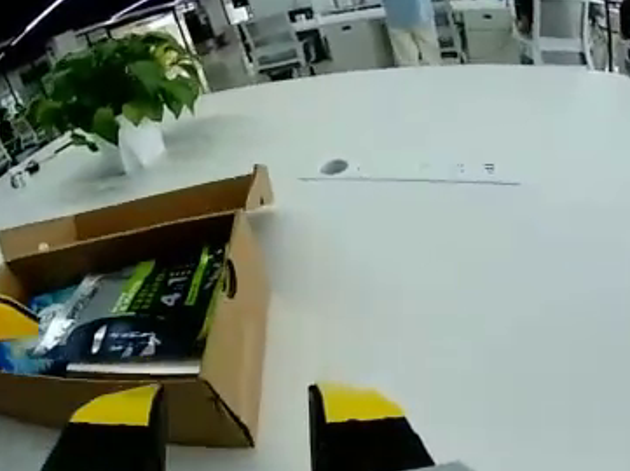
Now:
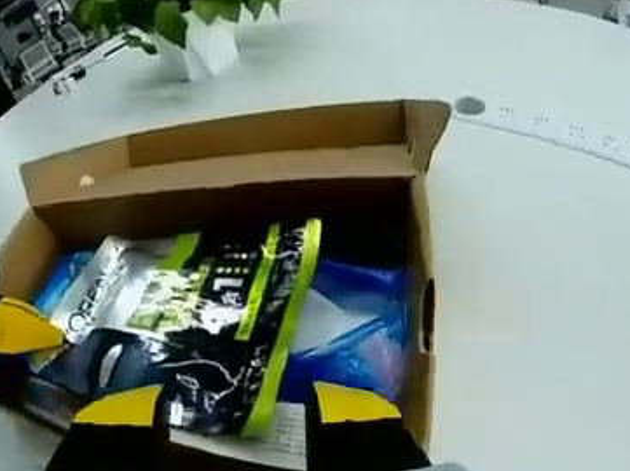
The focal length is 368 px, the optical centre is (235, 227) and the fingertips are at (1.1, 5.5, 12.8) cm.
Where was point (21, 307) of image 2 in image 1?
[10, 303]
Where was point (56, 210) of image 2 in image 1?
[24, 263]
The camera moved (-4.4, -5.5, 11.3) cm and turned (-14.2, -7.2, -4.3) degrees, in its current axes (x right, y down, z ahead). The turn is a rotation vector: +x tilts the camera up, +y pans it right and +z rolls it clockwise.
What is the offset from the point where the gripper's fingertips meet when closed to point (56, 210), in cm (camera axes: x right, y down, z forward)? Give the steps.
Same point in image 1: (24, 263)
Lens distortion: too large to triangulate
Estimated depth ≈ 27.0 cm
Right of the camera ≈ -14.3 cm
Down from the camera ≈ -1.4 cm
From the fingertips = (right, down, depth) - fingertips = (-14.3, -1.4, 27.0) - (1.1, 5.5, 12.8) = (-15.4, -6.9, 14.2) cm
Between the fingers? no
